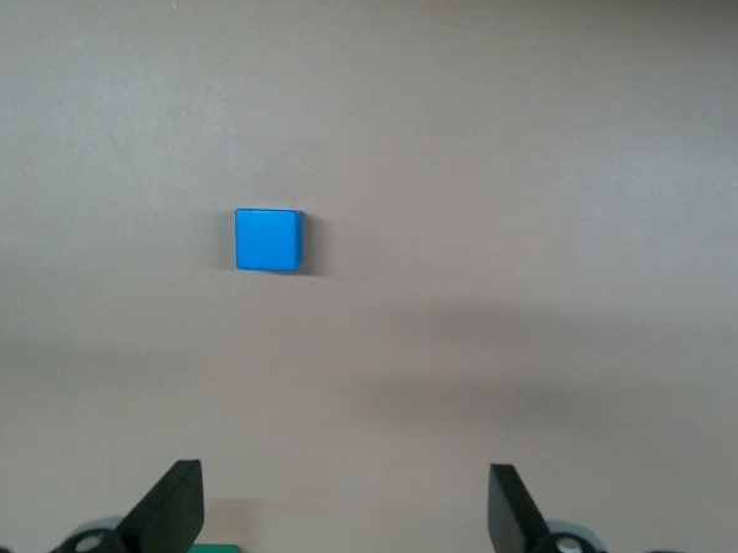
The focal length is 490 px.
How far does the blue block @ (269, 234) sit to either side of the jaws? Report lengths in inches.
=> Roughly 3in left.
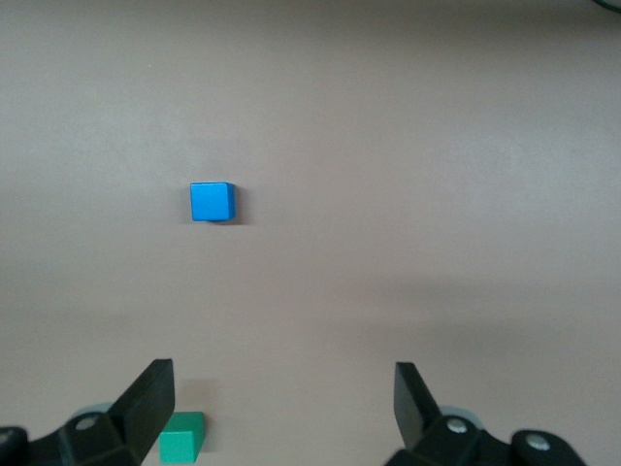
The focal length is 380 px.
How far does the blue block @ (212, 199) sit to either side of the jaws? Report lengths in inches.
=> Roughly 5in left.
